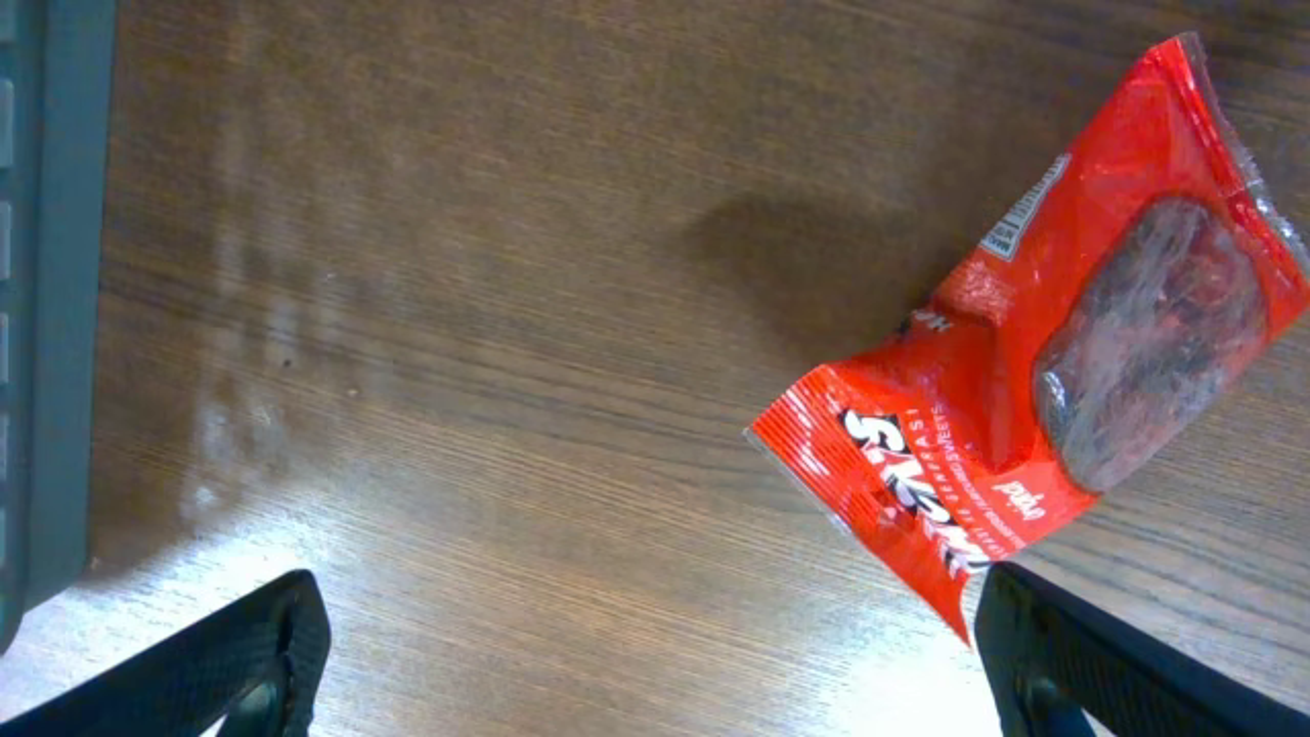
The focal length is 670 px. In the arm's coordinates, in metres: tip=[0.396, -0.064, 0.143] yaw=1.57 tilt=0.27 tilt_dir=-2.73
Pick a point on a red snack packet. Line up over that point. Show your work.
Red snack packet: at (956, 437)
Where the gripper would land: (700, 377)
Offset right in the image: about 0.073 m
Offset up in the image: about -0.001 m
Image right, in the arm's axes = (cos(yaw), sin(yaw)) = (cos(1.57), sin(1.57)) = (0.001, 1.000)
Image up, in the arm's axes = (-sin(yaw), cos(yaw)) = (-1.000, 0.001)
Move = offset right * image right + offset up * image up = 0.073 * (0.001, 1.000) + (-0.001) * (-1.000, 0.001) = (0.001, 0.073) m
Goal = tip + move = (0.396, -0.064) + (0.001, 0.073) = (0.397, 0.009) m
Length of the move = sqrt(0.001^2 + 0.073^2) = 0.073 m
Lined up before moving (within 0.02 m)? 0.073 >= 0.02, so no
